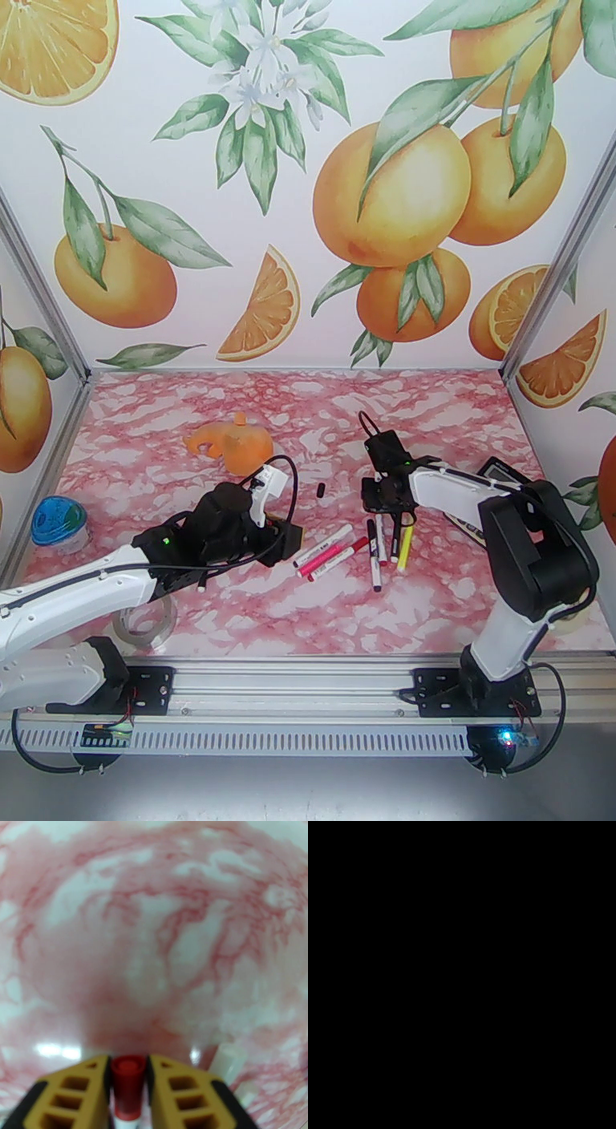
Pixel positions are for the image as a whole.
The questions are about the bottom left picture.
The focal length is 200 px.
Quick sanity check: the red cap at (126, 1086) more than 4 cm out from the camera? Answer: Yep.
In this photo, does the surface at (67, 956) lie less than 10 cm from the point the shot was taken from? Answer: Yep.
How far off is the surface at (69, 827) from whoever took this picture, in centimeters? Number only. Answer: 7.3
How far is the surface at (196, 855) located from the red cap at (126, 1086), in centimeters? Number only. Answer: 11.2
